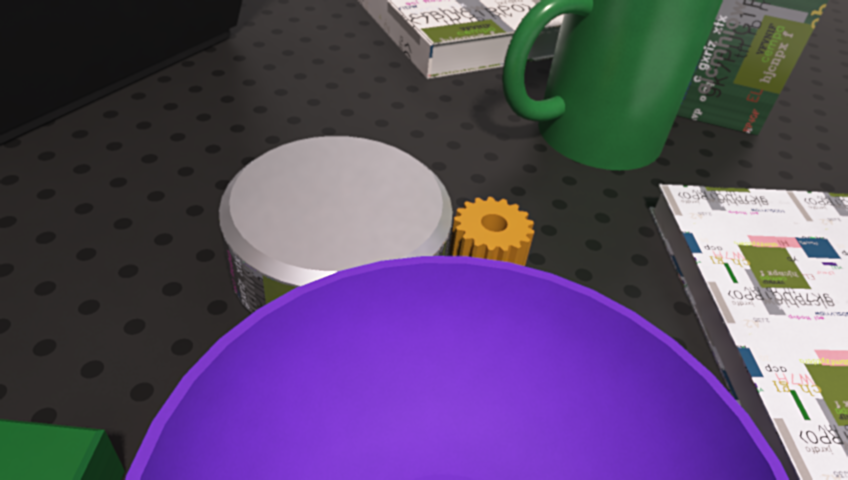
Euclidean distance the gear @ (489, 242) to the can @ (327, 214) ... 64 millimetres
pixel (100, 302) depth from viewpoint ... 234 millimetres
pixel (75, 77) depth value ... 304 millimetres
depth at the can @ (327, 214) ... 227 millimetres
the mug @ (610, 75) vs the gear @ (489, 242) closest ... the gear
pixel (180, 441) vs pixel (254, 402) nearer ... pixel (180, 441)
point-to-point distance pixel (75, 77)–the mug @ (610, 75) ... 250 millimetres
